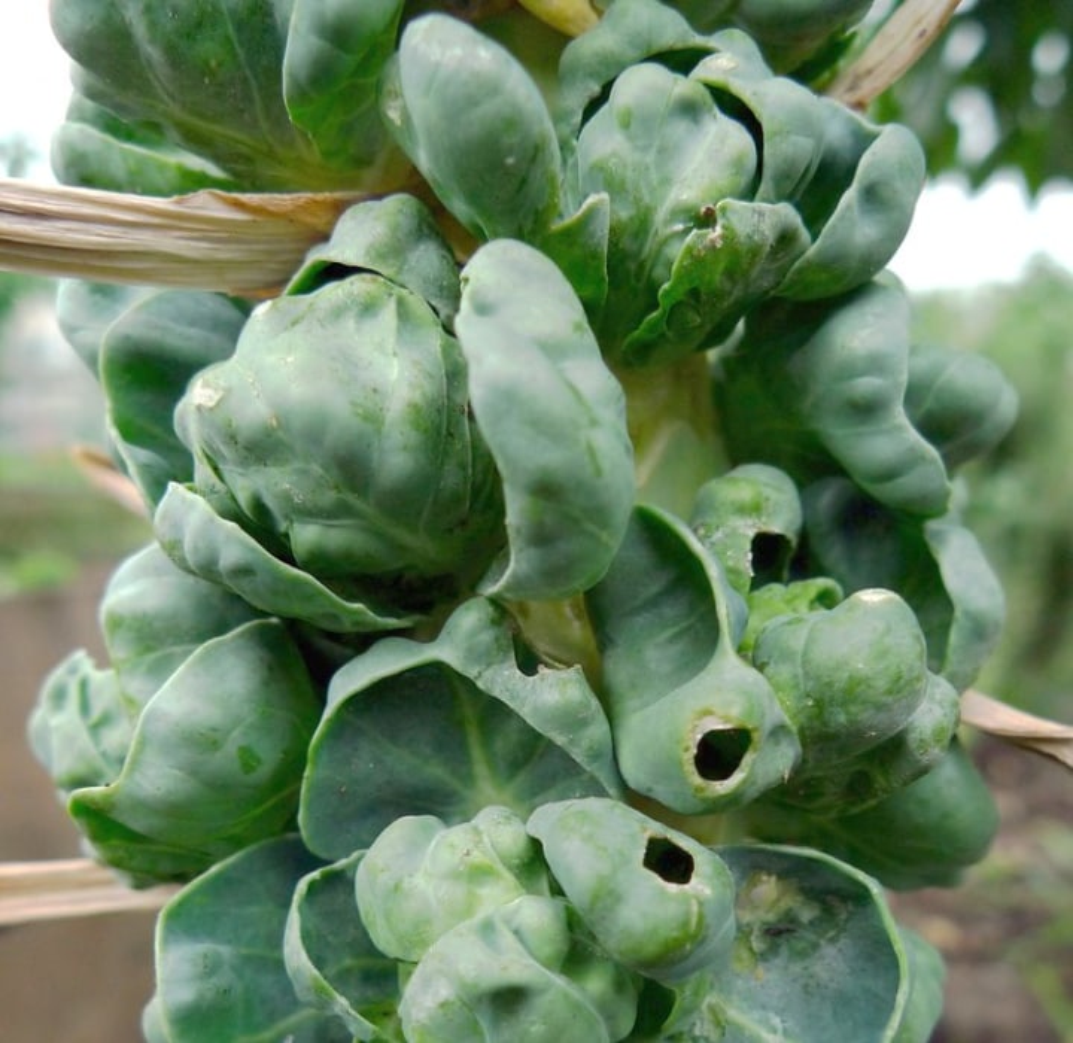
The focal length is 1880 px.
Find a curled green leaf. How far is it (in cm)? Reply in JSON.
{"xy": [546, 422], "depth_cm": 22.0}
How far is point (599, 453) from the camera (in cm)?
22.6
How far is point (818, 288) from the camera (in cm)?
27.2
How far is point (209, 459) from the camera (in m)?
0.25
